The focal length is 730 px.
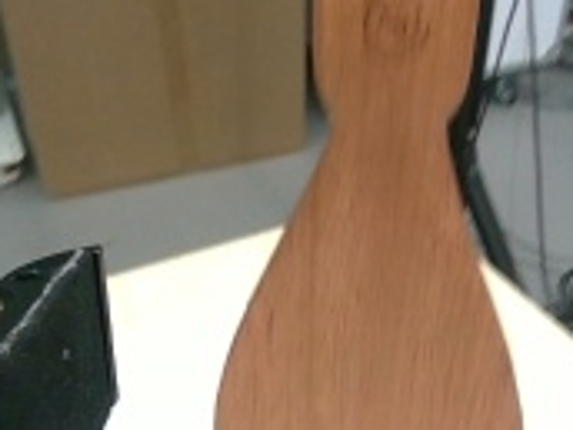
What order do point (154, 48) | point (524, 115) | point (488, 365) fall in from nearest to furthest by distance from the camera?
point (488, 365) → point (154, 48) → point (524, 115)

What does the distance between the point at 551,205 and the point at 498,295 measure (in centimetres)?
141.7

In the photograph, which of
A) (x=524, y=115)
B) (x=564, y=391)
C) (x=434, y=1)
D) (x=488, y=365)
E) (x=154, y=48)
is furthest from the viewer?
(x=524, y=115)

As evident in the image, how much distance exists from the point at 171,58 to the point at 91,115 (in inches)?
9.53

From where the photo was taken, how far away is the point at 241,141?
201.8 centimetres

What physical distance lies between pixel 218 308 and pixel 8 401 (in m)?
0.484

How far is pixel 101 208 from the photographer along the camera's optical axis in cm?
185.2

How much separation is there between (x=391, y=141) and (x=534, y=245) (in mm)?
1701

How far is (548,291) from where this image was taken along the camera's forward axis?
158.1 cm

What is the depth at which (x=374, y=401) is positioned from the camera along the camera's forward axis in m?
0.165

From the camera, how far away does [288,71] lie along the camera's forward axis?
6.436ft

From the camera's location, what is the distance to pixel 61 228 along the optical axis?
5.836ft

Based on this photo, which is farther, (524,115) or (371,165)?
(524,115)

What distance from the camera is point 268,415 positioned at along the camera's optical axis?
0.173 m

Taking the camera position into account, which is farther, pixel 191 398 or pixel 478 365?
pixel 191 398

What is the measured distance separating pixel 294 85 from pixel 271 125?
12.6cm

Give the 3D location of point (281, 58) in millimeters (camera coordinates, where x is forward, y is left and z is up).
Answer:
(1934, 11, 409)

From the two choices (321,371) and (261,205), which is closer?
(321,371)

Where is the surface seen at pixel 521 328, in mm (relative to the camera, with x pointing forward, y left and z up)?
(525, -173, -84)

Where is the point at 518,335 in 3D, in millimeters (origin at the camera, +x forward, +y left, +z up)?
(518, -169, -87)

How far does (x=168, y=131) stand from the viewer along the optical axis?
6.298ft

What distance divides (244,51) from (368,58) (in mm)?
1805

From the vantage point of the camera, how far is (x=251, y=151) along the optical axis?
2.047 metres
